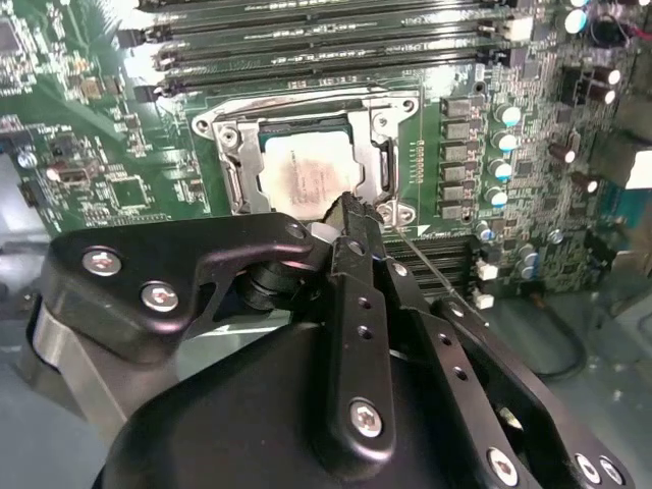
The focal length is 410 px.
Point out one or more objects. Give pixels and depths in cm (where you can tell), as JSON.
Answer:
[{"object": "cpu", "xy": [301, 172], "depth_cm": 18.9}, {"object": "thin metal wire lever", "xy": [437, 272]}]

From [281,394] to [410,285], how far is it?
0.202ft

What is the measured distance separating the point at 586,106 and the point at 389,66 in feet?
0.31

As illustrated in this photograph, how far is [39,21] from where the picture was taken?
0.16m

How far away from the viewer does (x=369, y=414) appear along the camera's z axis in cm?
6.3

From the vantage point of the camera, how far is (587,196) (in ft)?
0.68

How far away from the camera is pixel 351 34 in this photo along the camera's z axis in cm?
16.4

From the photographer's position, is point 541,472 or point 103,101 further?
point 103,101

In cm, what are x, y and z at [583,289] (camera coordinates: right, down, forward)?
(15.4, 2.8, 23.8)

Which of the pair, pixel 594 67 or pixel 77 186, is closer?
pixel 594 67

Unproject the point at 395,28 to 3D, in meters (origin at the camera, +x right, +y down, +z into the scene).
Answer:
(0.029, -0.087, 0.164)

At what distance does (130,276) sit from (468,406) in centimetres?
6.5

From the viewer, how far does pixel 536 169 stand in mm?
198

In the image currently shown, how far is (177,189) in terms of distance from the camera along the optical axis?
201mm

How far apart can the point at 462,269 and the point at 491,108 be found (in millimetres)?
86

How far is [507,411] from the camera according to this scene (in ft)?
0.32

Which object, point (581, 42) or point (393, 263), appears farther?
point (581, 42)

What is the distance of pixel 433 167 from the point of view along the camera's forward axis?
197 mm
